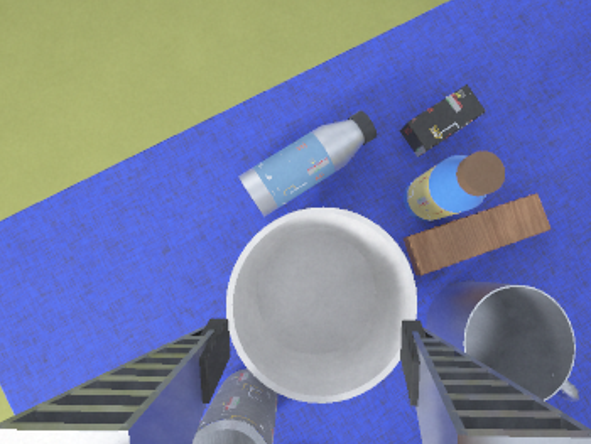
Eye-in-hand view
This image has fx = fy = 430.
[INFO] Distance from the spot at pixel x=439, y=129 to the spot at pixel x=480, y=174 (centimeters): 12.5
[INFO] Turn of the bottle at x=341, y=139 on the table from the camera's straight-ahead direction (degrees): 55
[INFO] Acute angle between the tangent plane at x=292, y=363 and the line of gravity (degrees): 8
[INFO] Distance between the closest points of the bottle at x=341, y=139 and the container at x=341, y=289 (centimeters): 2.1
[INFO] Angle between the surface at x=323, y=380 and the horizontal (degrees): 86
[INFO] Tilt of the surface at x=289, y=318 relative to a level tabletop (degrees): 0
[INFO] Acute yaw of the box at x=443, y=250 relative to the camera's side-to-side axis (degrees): 18
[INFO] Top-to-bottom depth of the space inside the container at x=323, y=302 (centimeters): 9.2
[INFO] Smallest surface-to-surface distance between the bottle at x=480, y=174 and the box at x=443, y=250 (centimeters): 0.7
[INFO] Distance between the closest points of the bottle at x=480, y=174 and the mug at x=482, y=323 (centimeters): 6.3
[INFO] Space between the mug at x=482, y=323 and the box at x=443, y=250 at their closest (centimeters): 1.9
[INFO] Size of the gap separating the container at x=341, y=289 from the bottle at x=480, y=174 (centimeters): 4.9
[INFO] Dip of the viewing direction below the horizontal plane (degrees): 85
